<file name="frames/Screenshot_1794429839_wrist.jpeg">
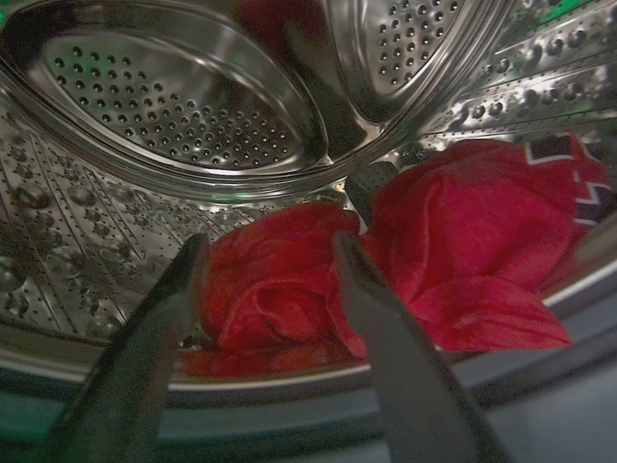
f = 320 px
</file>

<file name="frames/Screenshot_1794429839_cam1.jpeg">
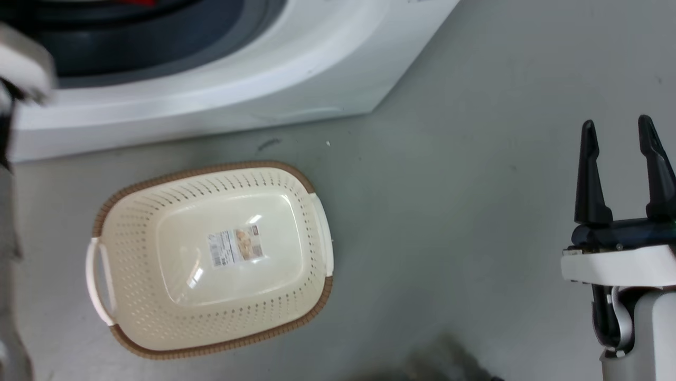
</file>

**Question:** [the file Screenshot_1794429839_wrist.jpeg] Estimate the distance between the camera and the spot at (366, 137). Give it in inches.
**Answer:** 17.3 inches

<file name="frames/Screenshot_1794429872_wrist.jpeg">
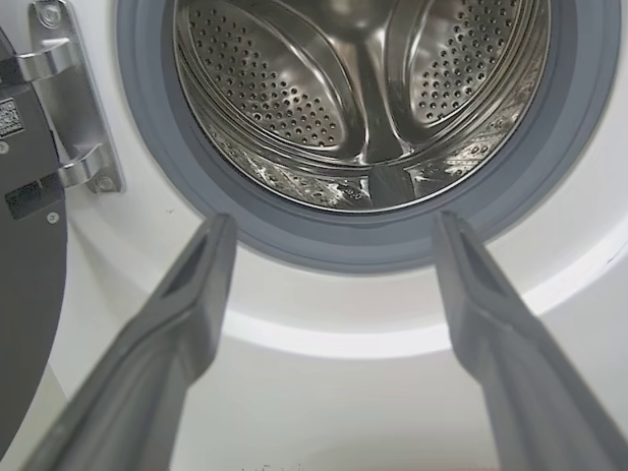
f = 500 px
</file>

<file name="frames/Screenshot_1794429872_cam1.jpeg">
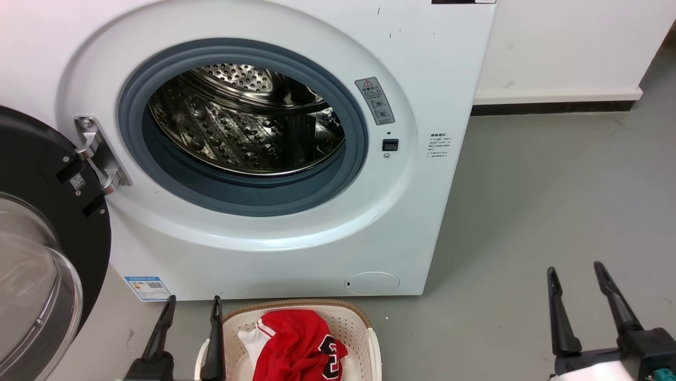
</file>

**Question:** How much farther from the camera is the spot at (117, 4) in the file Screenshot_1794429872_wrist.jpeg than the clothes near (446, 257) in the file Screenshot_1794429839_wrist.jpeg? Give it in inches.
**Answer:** 5.6 inches

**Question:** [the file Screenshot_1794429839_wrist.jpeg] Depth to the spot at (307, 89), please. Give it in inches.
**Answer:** 15.4 inches

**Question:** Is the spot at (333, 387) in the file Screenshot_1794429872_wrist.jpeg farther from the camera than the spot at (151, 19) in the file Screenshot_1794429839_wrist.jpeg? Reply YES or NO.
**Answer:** YES

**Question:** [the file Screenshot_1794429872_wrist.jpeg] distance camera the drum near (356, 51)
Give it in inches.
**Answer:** 27.7 inches

